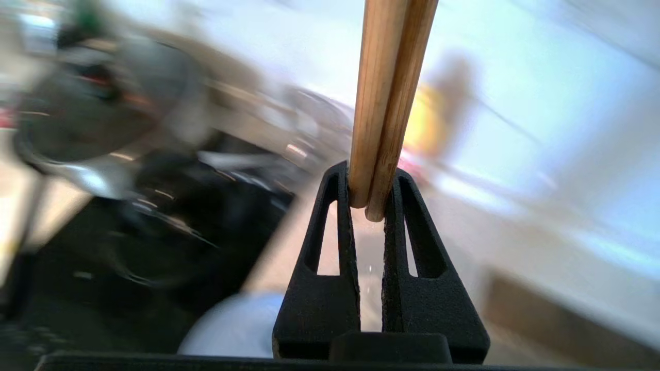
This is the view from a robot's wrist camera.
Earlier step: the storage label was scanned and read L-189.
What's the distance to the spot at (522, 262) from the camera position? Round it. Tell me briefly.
Roughly 0.48 m from the viewpoint.
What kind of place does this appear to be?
It appears to be a kitchen.
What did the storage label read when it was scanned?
L-189
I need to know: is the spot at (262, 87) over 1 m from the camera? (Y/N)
N
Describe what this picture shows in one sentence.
A black gripper holds thin wooden sticks upright, with a blurry cooking area behind it.
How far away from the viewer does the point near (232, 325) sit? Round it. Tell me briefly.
Estimated at 0.40 m.
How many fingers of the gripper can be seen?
Two gripper fingers can be seen.
